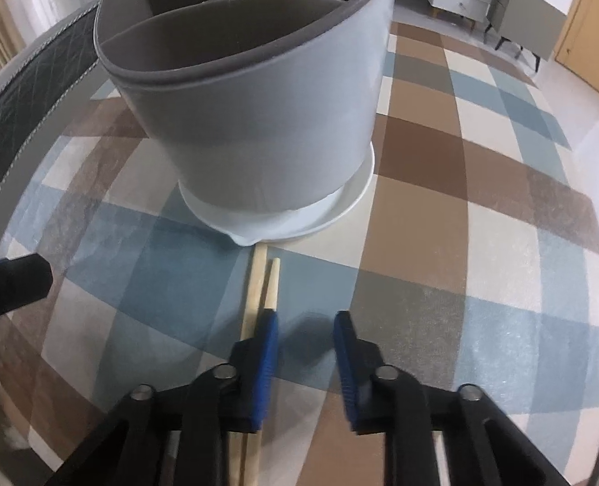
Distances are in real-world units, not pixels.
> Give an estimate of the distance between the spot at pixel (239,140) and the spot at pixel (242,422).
8.1 centimetres.
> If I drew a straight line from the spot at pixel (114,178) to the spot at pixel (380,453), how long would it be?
24.9 centimetres.
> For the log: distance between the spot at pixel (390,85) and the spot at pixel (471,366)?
22.7 centimetres.
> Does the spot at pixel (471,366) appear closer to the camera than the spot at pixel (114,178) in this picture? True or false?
True.
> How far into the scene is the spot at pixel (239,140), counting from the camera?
7.8 centimetres.
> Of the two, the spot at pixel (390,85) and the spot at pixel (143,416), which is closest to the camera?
The spot at pixel (143,416).
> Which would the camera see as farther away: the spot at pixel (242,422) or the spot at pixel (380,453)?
The spot at pixel (380,453).
